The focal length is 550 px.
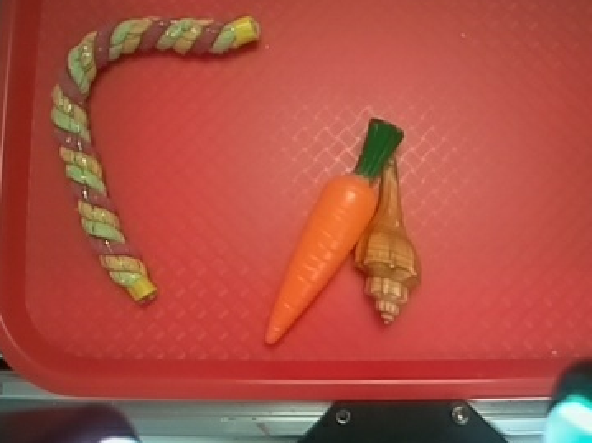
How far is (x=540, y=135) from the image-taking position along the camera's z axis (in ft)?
0.953

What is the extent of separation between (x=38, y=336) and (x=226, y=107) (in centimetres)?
15.7

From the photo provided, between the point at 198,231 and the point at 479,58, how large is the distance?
182mm

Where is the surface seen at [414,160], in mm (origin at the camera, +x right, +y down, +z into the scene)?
(64, -33, 294)

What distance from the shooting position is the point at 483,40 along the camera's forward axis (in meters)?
0.301

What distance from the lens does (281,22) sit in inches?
12.14

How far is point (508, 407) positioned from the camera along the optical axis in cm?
26.5

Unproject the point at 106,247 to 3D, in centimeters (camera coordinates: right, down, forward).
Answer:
(-10.0, 1.4, 29.4)

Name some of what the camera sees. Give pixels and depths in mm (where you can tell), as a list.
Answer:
- twisted rope toy (75, 137)
- tan spiral shell (389, 251): 264 mm
- toy carrot (333, 234): 273 mm

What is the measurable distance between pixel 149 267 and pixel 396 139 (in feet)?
0.482

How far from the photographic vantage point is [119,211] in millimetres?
301

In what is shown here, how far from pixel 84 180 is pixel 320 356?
0.512ft

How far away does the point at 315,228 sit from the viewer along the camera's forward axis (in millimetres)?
277

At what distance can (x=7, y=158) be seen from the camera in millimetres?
298

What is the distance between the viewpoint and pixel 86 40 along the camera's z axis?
1.011 ft
